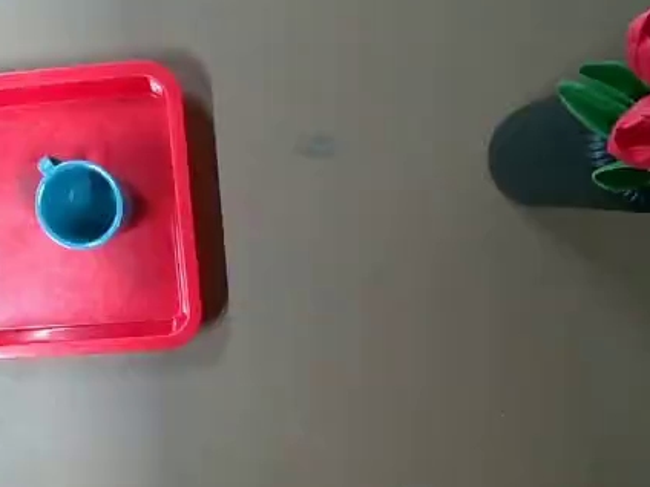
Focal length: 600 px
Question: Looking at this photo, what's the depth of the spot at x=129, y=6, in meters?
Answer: The spot at x=129, y=6 sits about 0.551 m away.

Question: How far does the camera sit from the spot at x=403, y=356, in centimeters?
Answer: 59.4 cm.

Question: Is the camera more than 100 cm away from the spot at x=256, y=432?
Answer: No.

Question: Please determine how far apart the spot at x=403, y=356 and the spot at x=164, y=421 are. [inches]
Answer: My estimate is 9.9 in.

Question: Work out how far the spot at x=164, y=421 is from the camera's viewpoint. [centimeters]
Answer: Somewhere near 58.4 cm.

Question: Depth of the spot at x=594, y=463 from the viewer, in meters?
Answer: Roughly 0.614 m.

